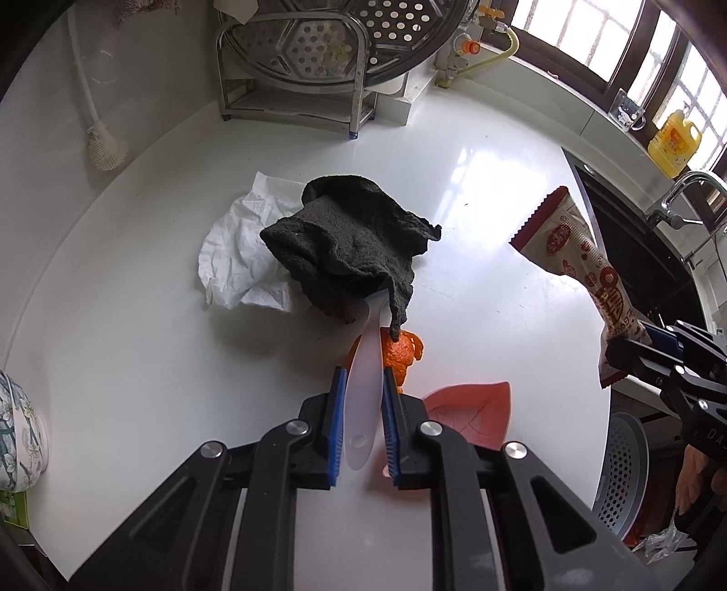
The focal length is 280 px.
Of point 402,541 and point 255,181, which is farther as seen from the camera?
point 255,181

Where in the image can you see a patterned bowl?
(18,437)

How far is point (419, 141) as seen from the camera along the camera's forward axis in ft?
1.062

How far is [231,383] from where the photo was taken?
16.7cm

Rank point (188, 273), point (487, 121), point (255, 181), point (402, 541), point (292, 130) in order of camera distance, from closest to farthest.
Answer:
1. point (402, 541)
2. point (188, 273)
3. point (255, 181)
4. point (292, 130)
5. point (487, 121)

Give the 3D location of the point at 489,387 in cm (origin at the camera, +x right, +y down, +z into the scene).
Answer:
(8.4, 5.5, 16.6)

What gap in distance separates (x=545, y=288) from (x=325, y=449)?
0.853ft

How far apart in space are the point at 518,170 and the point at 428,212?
21.5cm

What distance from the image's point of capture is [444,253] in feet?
0.774

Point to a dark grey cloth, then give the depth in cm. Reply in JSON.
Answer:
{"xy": [346, 246], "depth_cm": 16.3}

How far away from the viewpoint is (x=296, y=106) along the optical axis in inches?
11.71

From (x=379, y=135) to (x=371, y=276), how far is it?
27.4 centimetres

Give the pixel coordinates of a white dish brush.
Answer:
(107,152)

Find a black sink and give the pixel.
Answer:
(627,237)

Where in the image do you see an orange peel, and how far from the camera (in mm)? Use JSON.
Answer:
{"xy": [402, 357], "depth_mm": 150}

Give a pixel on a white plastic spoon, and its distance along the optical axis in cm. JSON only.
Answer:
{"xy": [364, 400], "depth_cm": 11.6}

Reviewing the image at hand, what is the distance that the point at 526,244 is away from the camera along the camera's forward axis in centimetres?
12.1

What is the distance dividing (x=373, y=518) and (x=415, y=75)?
521 millimetres

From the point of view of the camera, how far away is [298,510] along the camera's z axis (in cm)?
13.5

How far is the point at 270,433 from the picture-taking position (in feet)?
0.239

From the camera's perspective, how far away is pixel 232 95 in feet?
0.983

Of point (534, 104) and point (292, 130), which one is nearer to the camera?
point (292, 130)

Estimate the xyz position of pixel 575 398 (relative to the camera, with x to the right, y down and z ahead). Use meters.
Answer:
(0.193, 0.084, 0.187)
